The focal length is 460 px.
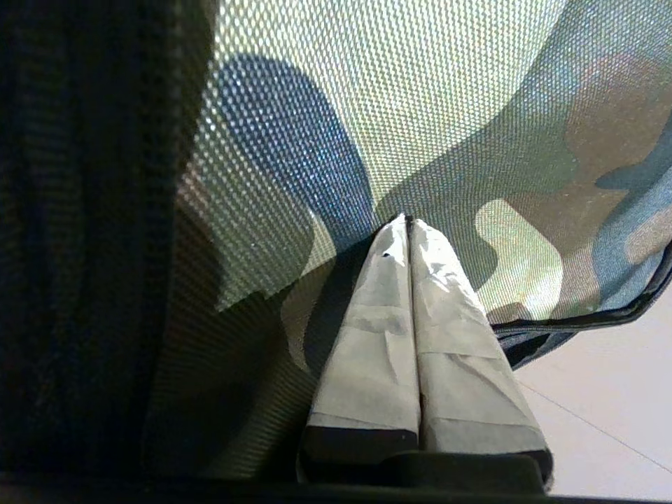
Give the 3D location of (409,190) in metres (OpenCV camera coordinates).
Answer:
(0.022, -0.018, 0.134)

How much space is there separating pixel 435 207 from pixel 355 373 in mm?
82

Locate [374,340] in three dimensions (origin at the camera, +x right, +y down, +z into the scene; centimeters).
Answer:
(0.7, 1.7, 8.5)

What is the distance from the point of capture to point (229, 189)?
0.09 metres

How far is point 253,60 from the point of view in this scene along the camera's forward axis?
82 millimetres

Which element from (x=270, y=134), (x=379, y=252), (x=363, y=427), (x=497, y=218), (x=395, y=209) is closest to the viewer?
(x=363, y=427)

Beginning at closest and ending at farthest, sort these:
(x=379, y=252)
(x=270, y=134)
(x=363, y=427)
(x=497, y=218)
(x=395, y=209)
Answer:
1. (x=363, y=427)
2. (x=270, y=134)
3. (x=379, y=252)
4. (x=395, y=209)
5. (x=497, y=218)

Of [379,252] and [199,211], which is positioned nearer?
[199,211]

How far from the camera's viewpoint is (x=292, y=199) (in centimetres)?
10.3

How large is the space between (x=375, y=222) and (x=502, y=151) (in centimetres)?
5.5

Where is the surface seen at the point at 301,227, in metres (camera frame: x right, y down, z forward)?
(-0.008, -0.006, 0.109)

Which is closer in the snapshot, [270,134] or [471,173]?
[270,134]

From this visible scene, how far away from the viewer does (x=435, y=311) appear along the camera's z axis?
92mm

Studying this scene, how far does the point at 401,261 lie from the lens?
0.351 ft

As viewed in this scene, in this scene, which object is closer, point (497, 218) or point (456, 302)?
point (456, 302)

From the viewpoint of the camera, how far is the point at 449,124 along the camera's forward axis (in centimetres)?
12.9

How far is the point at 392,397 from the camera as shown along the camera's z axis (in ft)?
0.24

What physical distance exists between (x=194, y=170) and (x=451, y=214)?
3.83 inches

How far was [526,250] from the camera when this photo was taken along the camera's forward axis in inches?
7.70

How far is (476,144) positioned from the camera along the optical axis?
0.14 metres

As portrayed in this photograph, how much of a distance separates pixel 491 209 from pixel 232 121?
11.4 centimetres

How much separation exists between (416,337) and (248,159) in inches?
1.85
